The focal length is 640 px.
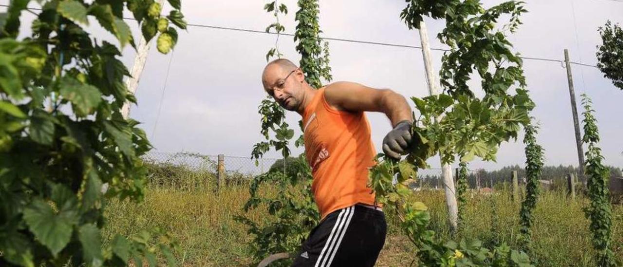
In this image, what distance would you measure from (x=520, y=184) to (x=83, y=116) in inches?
499

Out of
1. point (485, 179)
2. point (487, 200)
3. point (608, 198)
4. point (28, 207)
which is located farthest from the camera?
point (485, 179)

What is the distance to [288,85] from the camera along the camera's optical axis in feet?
10.6

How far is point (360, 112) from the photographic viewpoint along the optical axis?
10.2 feet

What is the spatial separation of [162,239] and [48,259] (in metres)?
0.95

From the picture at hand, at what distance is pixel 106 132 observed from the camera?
1467 mm

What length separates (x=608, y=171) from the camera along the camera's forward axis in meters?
8.05

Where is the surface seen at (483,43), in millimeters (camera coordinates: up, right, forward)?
(563, 1072, 3994)

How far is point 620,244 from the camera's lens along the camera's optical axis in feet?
28.7

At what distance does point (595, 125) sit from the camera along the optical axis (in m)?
8.00

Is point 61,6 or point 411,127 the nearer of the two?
point 61,6

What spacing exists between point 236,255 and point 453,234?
2996 mm

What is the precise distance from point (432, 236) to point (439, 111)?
3.34 feet

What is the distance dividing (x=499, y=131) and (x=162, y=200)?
282 inches

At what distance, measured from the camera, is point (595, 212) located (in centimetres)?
794

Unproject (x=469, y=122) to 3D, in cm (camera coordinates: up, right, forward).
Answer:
(5, 72, 293)

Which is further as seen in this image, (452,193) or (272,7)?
(452,193)

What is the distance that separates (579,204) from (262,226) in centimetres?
606

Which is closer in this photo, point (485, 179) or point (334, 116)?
point (334, 116)

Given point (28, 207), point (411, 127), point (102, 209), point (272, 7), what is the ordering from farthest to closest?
point (272, 7) → point (411, 127) → point (102, 209) → point (28, 207)

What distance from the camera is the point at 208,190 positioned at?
10.1 metres

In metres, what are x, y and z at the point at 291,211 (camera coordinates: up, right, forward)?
(-0.74, -0.19, 6.12)

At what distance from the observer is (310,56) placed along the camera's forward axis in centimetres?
661
